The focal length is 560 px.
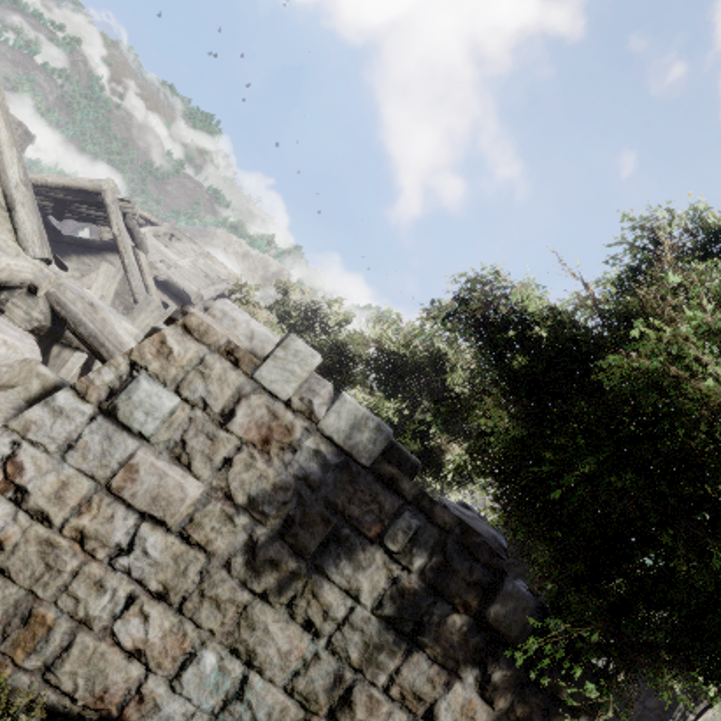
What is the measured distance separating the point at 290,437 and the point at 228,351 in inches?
32.0

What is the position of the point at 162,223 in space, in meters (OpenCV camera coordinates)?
(-10.83, -7.39, 30.47)

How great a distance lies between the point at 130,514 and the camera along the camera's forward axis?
4.00 m

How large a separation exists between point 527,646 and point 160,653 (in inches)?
106

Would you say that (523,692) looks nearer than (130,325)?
Yes

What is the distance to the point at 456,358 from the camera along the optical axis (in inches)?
714

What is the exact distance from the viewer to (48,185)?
17100 millimetres

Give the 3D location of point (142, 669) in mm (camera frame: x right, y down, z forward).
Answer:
(-1540, 2188, 3910)

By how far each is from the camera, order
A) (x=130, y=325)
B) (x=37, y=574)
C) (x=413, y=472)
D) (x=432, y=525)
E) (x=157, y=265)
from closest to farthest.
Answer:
(x=37, y=574) → (x=432, y=525) → (x=413, y=472) → (x=130, y=325) → (x=157, y=265)

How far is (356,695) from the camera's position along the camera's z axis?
4.25 m

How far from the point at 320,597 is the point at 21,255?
6719 millimetres

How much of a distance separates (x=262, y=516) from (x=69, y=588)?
1.40 meters

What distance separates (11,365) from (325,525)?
3.06 m

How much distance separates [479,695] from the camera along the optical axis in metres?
4.46

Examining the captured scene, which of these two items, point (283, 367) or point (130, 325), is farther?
point (130, 325)

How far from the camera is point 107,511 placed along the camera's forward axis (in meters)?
3.96

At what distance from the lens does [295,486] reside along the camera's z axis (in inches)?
169

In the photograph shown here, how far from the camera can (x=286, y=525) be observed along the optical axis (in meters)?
4.26

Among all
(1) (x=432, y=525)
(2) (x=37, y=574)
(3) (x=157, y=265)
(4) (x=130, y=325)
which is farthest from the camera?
(3) (x=157, y=265)

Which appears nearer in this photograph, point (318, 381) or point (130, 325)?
point (318, 381)

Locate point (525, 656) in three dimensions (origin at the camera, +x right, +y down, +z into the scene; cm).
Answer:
(122, 221, 416)

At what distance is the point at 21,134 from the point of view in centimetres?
3567

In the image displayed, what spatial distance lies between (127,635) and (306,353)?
94.0 inches
